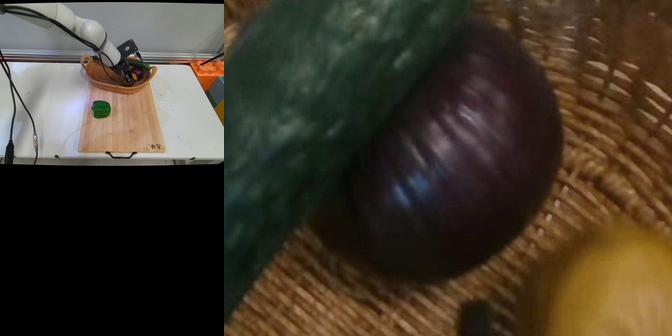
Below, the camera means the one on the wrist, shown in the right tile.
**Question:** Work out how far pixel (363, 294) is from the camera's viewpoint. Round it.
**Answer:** 11 in.

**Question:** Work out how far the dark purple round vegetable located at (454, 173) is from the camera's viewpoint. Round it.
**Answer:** 9 in.

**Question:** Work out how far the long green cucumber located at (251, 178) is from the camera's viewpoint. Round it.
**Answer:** 8 in.

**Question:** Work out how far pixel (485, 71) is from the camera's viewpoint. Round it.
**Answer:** 9 in.

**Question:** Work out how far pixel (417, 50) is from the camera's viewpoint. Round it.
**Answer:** 8 in.

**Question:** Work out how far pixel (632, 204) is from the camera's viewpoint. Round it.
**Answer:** 11 in.

